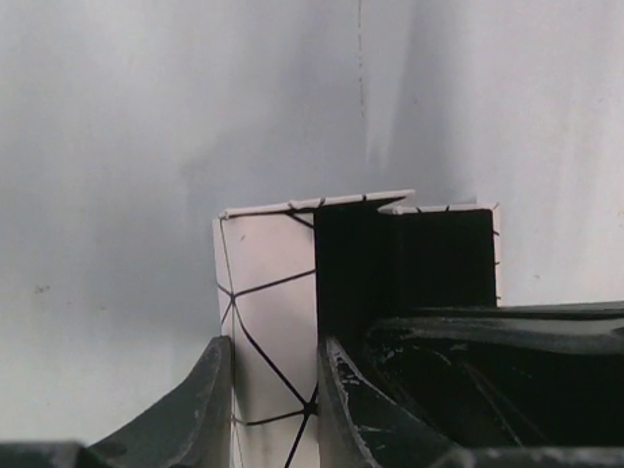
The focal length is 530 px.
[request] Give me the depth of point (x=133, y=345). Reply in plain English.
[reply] 14 cm or so.
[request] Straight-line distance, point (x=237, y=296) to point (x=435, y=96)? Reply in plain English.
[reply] It comes to 11 cm.
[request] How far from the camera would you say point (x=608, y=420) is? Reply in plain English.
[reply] About 10 cm from the camera.
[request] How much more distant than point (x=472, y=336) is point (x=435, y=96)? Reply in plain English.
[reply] Point (x=435, y=96) sits 5 cm further back.
